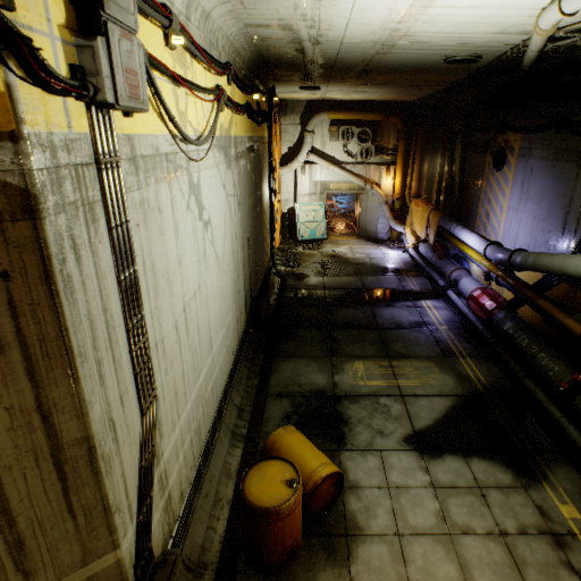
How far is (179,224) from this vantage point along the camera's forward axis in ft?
14.7

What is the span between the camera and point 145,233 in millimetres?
3584

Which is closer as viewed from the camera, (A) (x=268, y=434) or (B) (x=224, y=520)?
(B) (x=224, y=520)

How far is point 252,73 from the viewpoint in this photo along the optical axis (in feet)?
29.7

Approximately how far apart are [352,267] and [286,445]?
35.5 ft

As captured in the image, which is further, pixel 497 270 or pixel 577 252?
pixel 497 270

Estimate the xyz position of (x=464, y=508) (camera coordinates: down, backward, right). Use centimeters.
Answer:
(335, -568, 271)

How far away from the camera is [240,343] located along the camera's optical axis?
844cm

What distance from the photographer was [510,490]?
5.91m

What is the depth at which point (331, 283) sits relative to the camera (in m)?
14.2

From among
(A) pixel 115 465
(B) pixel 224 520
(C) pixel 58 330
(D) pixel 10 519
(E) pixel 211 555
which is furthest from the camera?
(B) pixel 224 520

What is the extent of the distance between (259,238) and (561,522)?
30.2 feet

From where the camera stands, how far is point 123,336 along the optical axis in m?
3.25

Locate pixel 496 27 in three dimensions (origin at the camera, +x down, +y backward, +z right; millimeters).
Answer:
(-4401, -5522, 3444)

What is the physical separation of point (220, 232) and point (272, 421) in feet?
12.8

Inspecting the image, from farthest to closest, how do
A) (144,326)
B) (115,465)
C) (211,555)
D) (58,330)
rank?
1. (211,555)
2. (144,326)
3. (115,465)
4. (58,330)

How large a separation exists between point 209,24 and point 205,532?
733cm

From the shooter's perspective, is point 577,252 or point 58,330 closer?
point 58,330

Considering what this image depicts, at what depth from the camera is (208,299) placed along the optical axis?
228 inches

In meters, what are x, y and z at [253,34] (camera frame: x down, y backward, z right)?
(-4.78, -6.50, -0.68)

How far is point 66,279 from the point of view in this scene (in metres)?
2.49

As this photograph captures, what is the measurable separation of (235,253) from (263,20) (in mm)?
4221

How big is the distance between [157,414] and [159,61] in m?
3.50
